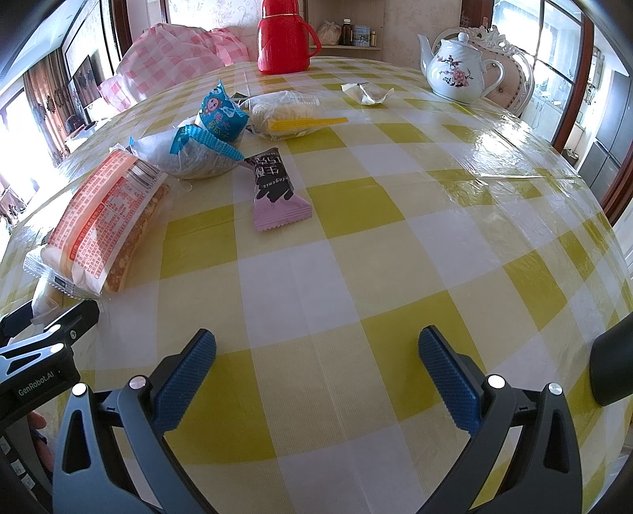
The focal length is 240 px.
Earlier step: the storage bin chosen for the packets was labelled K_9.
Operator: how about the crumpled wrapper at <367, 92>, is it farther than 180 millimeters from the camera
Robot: yes
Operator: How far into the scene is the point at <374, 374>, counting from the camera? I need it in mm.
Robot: 104 millimeters
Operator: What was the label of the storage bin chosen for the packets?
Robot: The storage bin chosen for the packets was labelled K_9.
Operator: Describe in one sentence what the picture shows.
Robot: A black two-jawed gripper with blue pads faces a table with a checked cloth, where packaged snacks lie on the left and a jug and a floral teapot stand at the back.
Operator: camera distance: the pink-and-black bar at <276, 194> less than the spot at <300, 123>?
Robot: yes
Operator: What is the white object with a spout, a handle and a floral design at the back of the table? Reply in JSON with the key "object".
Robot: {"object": "teapot"}
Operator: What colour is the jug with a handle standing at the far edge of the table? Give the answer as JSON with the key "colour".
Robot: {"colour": "red"}
